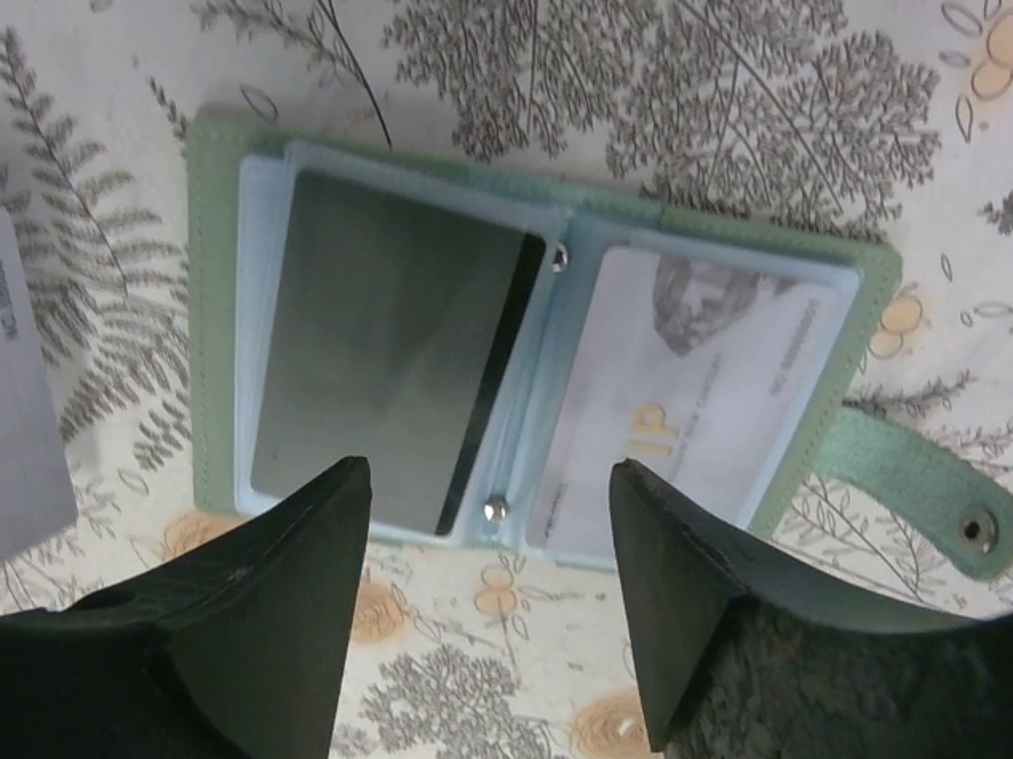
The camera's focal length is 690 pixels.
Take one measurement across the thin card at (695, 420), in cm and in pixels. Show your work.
Actual span ≈ 5.7 cm
Edges: (567, 384), (784, 445)
Apparent span = √((784 − 567)² + (445 − 384)²) = 225 px
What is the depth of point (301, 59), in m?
0.14
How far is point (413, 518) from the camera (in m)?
0.18
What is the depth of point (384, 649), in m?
0.22
